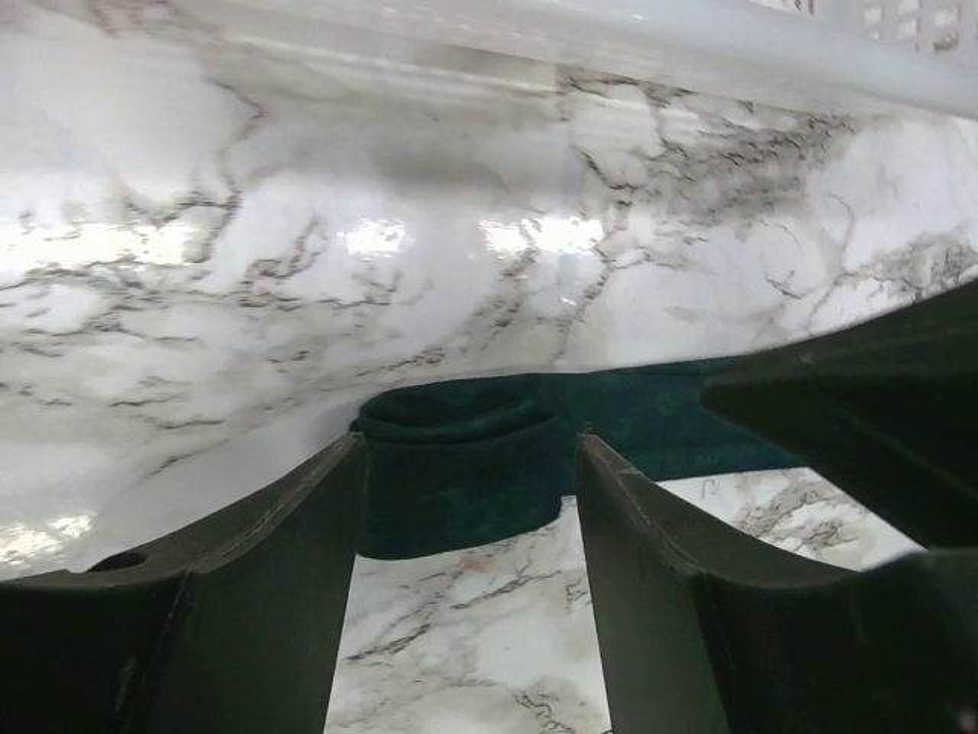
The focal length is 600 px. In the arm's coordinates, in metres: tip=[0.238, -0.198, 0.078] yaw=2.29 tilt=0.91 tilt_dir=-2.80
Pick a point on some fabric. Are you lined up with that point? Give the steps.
Fabric: at (469, 454)
Where the gripper would land, going straight down: (413, 427)
Offset right in the picture ≈ 0.017 m
Offset up in the picture ≈ -0.010 m
Picture right, in the arm's axes = (cos(yaw), sin(yaw)) = (cos(2.29), sin(2.29)) = (-0.659, 0.752)
Picture up, in the arm's axes = (-sin(yaw), cos(yaw)) = (-0.752, -0.659)
Move = offset right × picture right + offset up × picture up = 0.017 × (-0.659, 0.752) + (-0.010) × (-0.752, -0.659) = (-0.004, 0.019) m
Target = tip + move = (0.238, -0.198) + (-0.004, 0.019) = (0.234, -0.179) m
Distance to move = √((-0.004)² + 0.019²) = 0.019 m
Lined up (within 0.02 m)? 0.019 < 0.02, so yes
